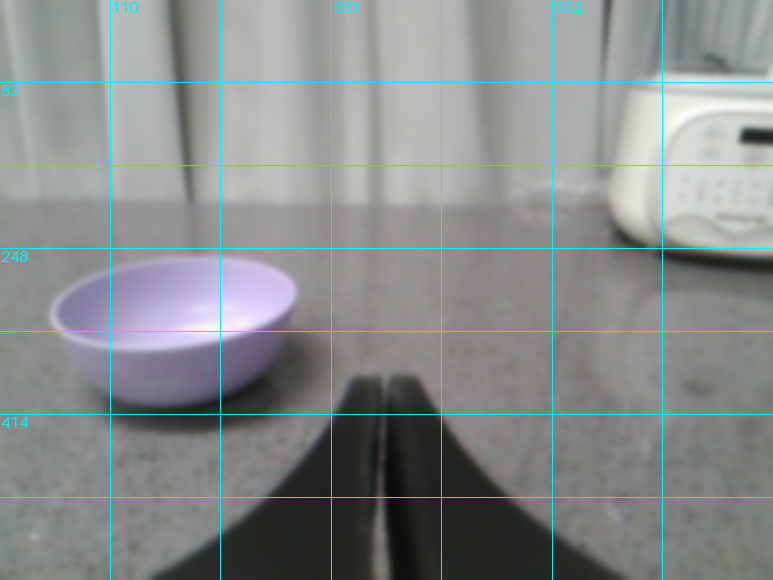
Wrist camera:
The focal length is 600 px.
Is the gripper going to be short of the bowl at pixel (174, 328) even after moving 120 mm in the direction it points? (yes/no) yes
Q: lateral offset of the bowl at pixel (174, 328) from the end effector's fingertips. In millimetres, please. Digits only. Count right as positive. -137
